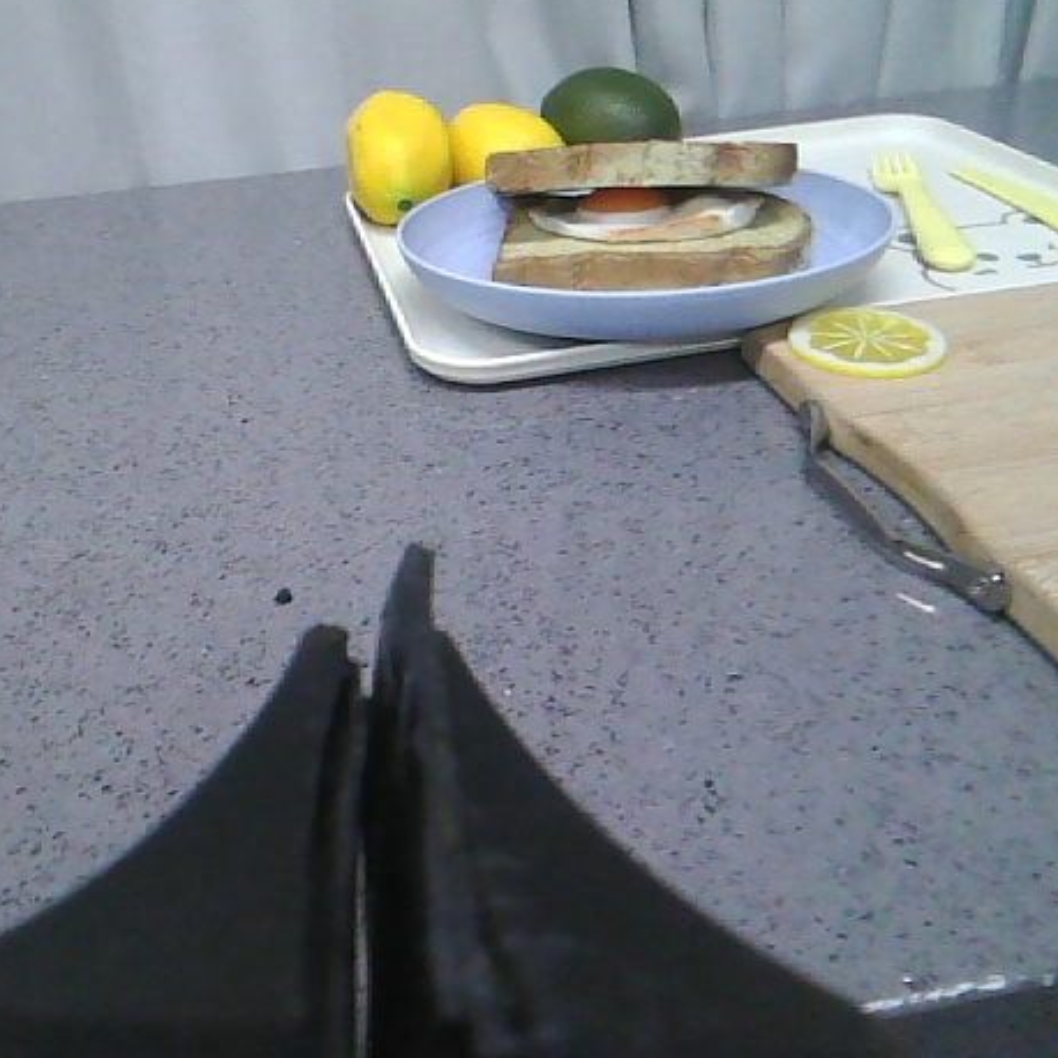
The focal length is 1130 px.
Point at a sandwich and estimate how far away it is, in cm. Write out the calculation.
Location: (608, 215)
Opposite edges: (509, 215), (809, 215)
Size in the image = 809 - 509 = 300 px
Real size ≈ 14.1 cm
Depth = focal length × real size / size in the image = 1130 × 14.1 / 300 = 53.1 cm
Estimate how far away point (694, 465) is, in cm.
41.6
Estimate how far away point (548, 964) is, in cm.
6.2
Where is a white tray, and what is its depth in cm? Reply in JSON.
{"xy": [465, 352], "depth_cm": 50.5}
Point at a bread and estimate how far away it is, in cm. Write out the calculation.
Location: (541, 259)
Opposite edges: (499, 250), (810, 239)
Size in the image = √((810 - 499)² + (250 - 239)²) = 311 px
Real size ≈ 13.7 cm
Depth = focal length × real size / size in the image = 1130 × 13.7 / 311 = 49.8 cm
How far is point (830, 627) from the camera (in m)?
0.333
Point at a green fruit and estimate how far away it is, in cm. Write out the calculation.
Location: (599, 105)
Opposite edges: (541, 105), (675, 105)
Size in the image = 675 - 541 = 134 px
Real size ≈ 7.6 cm
Depth = focal length × real size / size in the image = 1130 × 7.6 / 134 = 64.1 cm
